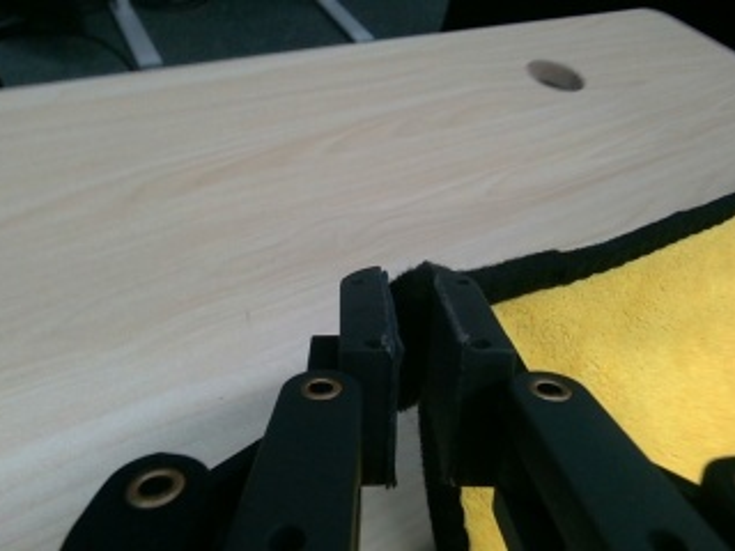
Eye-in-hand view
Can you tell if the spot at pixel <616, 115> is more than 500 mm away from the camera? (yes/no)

no

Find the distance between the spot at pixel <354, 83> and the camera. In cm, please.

It's roughly 35.7 cm from the lens.

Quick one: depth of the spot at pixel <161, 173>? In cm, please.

Around 26.7 cm.

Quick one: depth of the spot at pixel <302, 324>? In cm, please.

I'd say 22.1 cm.

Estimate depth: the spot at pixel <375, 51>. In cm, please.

It's 39.1 cm away.

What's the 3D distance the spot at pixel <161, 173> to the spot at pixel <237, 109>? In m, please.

Best guess: 0.075 m.

